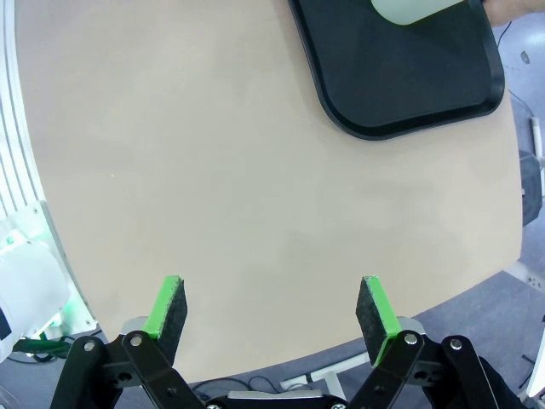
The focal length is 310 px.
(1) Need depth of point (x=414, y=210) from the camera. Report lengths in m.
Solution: 0.337
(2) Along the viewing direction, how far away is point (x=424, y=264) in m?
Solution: 0.356
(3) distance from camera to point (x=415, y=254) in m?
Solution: 0.351
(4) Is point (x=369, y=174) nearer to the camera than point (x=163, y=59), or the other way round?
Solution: point (x=163, y=59)
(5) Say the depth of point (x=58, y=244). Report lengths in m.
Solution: 0.410
